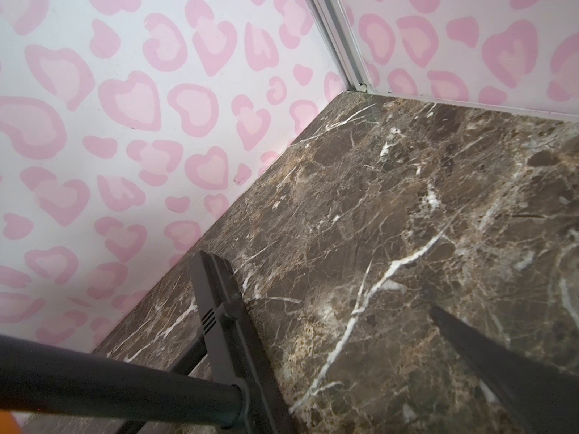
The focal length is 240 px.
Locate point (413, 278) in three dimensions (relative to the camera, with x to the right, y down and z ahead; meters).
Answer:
(0.086, 0.040, 0.162)

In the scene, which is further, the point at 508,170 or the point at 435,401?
the point at 508,170

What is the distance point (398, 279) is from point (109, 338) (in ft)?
1.547

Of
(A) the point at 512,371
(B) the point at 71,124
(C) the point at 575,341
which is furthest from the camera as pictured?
(B) the point at 71,124

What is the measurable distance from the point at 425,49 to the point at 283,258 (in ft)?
0.946

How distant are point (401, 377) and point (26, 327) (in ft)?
1.794

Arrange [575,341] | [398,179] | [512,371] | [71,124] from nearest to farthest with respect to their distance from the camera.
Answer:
[512,371], [575,341], [398,179], [71,124]

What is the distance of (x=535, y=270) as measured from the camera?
132 mm

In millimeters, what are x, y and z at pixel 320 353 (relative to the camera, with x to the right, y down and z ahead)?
(24, 97, 185)

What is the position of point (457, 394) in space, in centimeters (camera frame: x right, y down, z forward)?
(9.1, 8.9, 12.4)

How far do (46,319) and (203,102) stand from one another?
1.322ft

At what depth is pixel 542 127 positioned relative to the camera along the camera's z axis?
18.6 cm

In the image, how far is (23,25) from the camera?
282mm

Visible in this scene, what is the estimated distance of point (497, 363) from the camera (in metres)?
0.062

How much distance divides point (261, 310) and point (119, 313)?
0.353m

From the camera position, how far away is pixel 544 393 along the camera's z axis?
51 mm

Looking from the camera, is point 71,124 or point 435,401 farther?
point 71,124

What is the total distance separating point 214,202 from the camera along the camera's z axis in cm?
44.3

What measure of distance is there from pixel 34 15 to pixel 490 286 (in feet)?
1.590

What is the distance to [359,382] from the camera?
0.158m

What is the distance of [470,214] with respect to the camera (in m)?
0.174

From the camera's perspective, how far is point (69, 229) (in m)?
0.379
